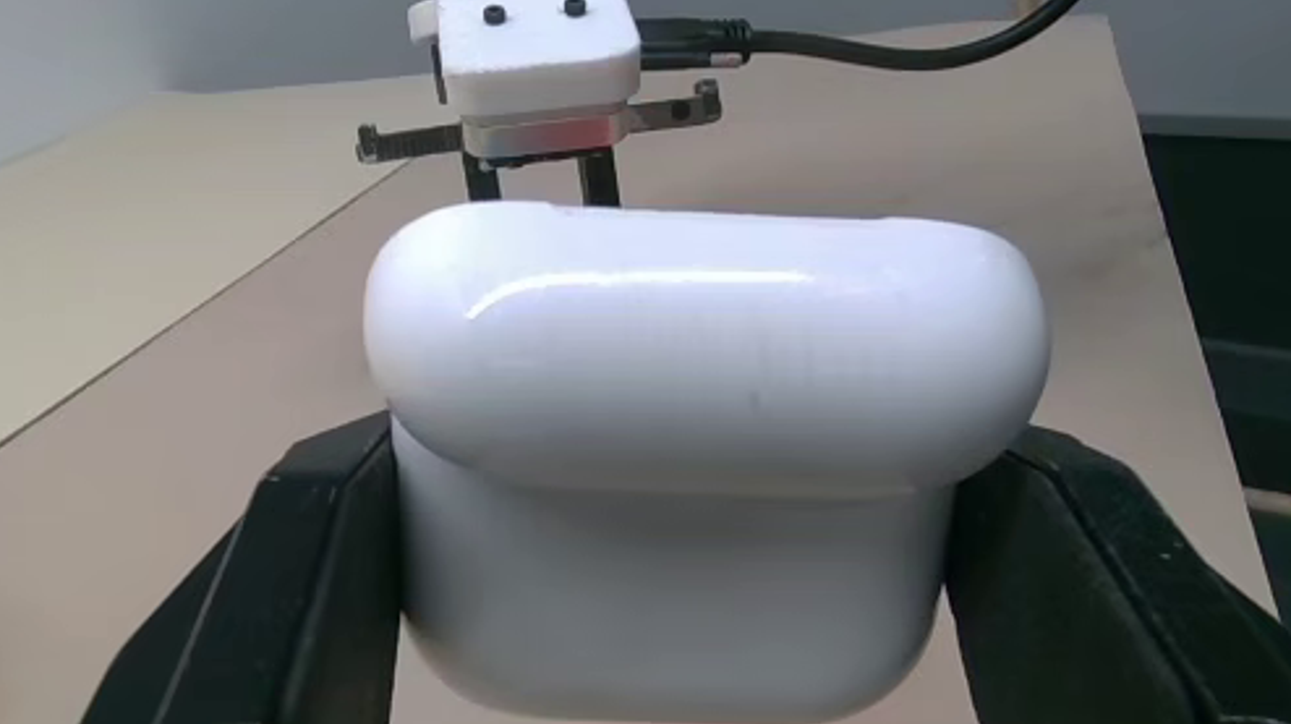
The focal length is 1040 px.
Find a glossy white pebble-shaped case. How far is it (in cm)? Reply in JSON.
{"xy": [686, 432], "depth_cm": 7.1}
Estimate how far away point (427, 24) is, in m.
0.275
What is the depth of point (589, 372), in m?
0.069
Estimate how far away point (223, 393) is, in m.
0.358
